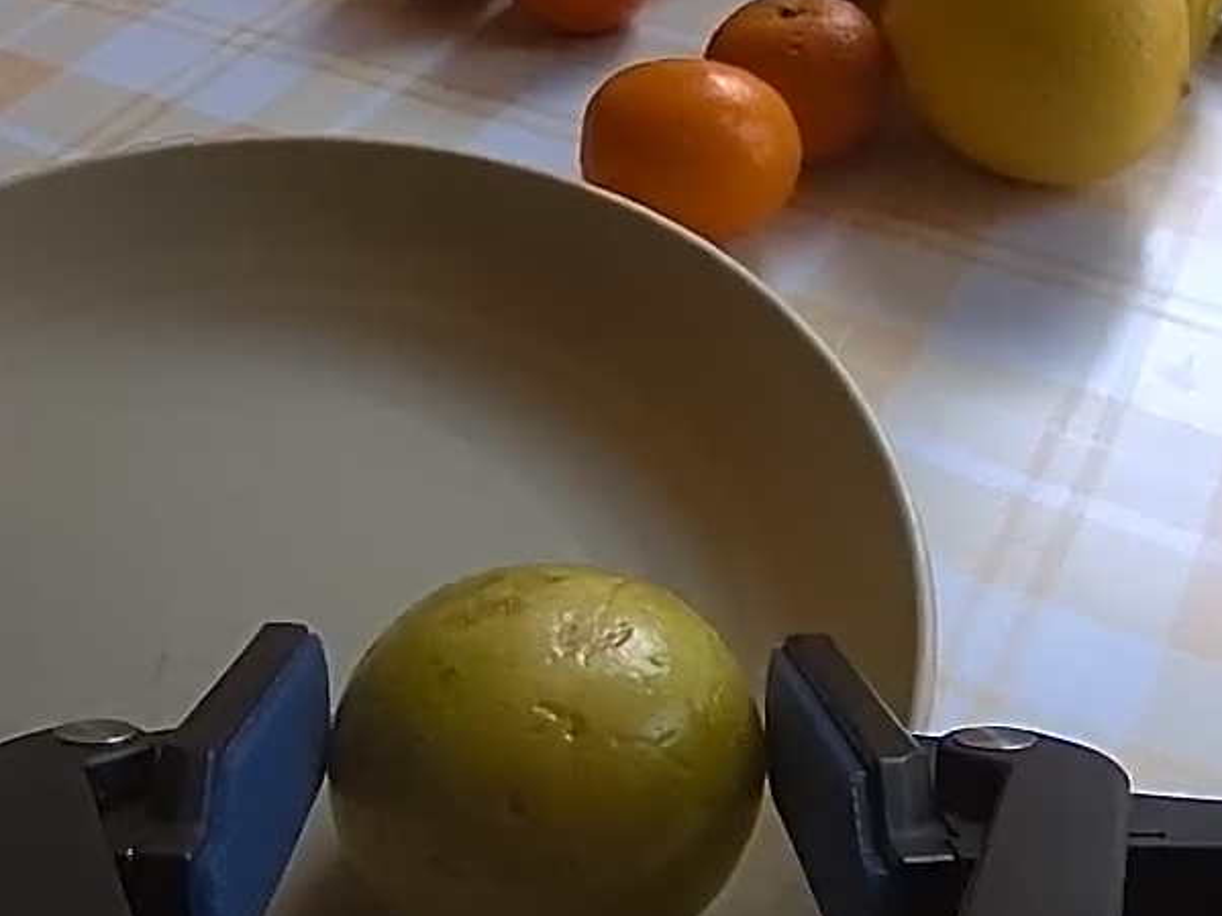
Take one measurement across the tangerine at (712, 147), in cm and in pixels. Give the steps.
Physical size ≈ 4.0 cm
Edge pixels: (597, 93), (796, 187)
Apparent size = √((796 - 597)² + (187 - 93)²) = 220 px
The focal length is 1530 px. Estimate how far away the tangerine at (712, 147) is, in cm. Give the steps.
Depth = focal length · physical size / apparent size = 1530 · 4.0 / 220 = 27.8 cm
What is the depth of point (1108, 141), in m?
0.28
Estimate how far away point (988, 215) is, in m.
0.29
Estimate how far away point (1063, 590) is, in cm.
21.5
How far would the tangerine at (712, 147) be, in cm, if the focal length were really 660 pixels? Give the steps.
Depth = focal length · physical size / apparent size = 660 · 4.0 / 220 = 12.0 cm
